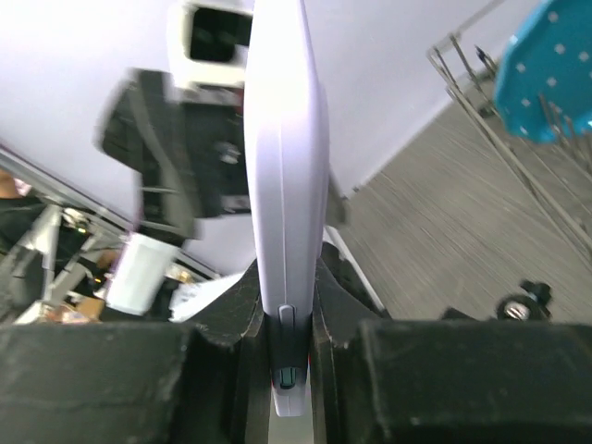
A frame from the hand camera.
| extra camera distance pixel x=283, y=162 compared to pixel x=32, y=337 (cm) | 3.3 |
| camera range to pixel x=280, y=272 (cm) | 8.2 |
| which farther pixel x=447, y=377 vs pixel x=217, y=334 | pixel x=217, y=334 |
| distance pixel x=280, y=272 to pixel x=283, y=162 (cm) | 2.8 |
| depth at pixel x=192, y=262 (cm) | 81.6 |
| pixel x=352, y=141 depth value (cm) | 76.8 |
